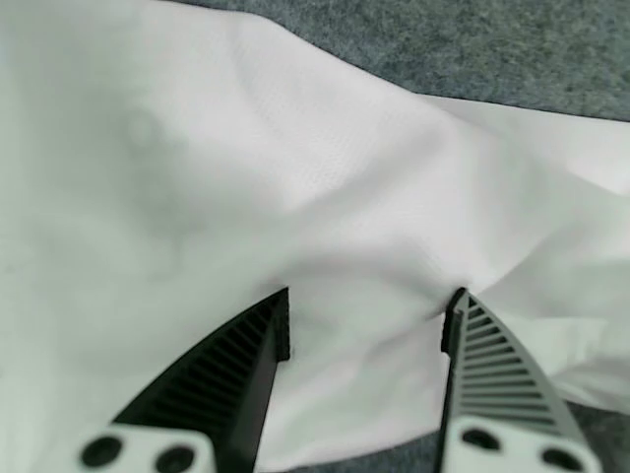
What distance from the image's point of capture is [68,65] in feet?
0.451

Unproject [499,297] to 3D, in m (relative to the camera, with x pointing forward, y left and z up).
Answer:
(0.160, -0.069, -0.023)

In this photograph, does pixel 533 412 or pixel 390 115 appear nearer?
pixel 533 412

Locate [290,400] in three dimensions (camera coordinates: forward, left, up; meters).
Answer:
(0.147, 0.005, -0.055)

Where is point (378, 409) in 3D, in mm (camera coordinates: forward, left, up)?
(154, -25, -61)

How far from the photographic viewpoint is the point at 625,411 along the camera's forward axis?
0.149 meters

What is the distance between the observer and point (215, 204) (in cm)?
15.2

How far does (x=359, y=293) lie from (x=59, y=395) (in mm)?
101

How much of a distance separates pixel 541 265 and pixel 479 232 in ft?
0.091

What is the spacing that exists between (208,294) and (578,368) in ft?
0.428

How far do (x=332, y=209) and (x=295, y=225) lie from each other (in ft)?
0.044

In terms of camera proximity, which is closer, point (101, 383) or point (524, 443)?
point (524, 443)

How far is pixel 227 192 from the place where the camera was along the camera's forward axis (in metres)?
0.152

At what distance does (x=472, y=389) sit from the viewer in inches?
3.59

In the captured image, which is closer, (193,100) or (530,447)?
(530,447)

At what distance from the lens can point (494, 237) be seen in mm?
155

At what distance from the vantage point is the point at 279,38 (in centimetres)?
14.4

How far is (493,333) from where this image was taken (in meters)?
0.120

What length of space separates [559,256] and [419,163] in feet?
0.200

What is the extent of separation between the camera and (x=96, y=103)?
0.142m

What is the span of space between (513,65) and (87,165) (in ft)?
0.492
